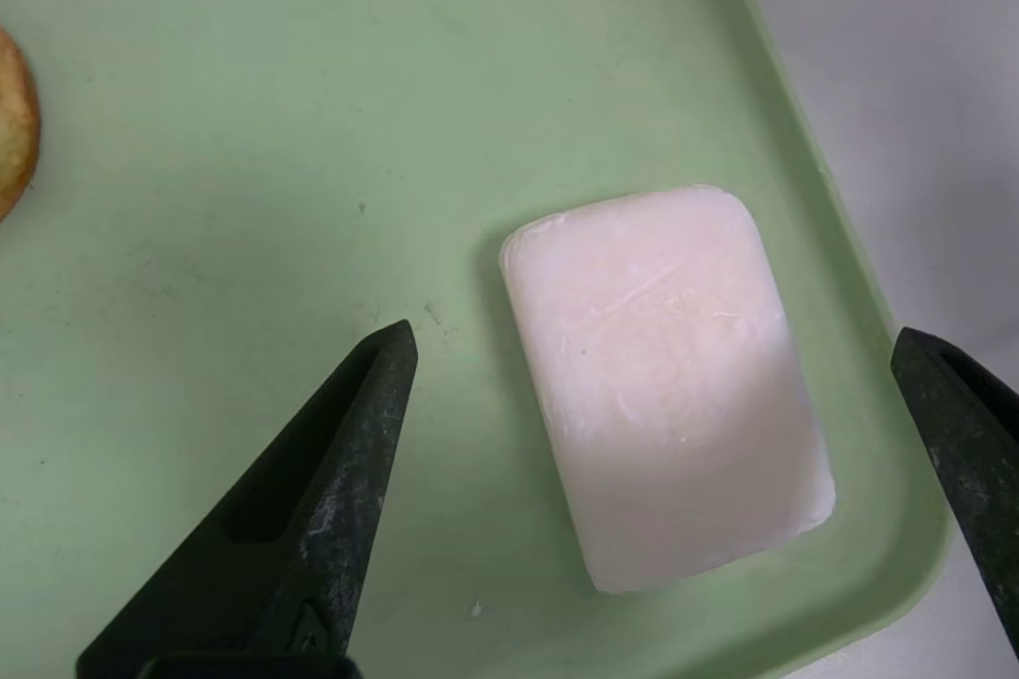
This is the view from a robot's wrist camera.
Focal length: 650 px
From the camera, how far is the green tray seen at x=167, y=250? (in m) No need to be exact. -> Roughly 0.16 meters.
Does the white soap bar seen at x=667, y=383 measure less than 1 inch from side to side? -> No
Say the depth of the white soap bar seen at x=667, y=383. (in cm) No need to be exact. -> Roughly 14 centimeters.
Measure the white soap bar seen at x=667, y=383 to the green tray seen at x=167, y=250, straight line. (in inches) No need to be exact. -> I'd say 5 inches.
